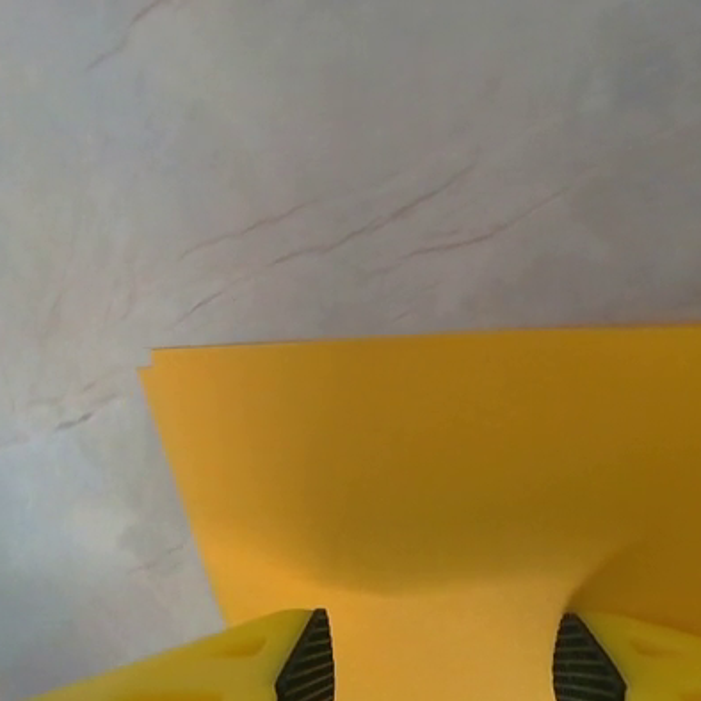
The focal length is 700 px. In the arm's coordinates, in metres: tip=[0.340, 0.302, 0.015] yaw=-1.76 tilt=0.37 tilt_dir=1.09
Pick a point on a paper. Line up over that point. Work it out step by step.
Paper: at (555, 467)
Where the gripper would land: (458, 626)
Error right in the image ≈ 0.012 m
Error up in the image ≈ 0.027 m
Image right, in the arm's axes = (cos(yaw), sin(yaw)) = (cos(-1.76), sin(-1.76)) = (-0.188, -0.982)
Image up, in the arm's axes = (-sin(yaw), cos(yaw)) = (0.982, -0.188)
Move = error right · image right + error up · image up = 0.012 · (-0.188, -0.982) + 0.027 · (0.982, -0.188) = (0.024, -0.017) m
Target = tip + move = (0.340, 0.302) + (0.024, -0.017) = (0.364, 0.285) m
Distance to move = √(0.024² + (-0.017)²) = 0.029 m
Lined up to begin with (within 0.02 m)? 0.029 ≥ 0.02, so no
